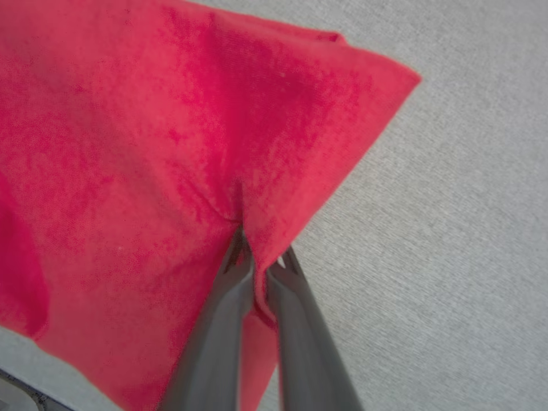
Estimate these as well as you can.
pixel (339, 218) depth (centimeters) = 16.4
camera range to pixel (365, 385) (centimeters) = 16.6
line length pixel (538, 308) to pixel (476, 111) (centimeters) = 13.7
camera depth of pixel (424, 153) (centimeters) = 17.8
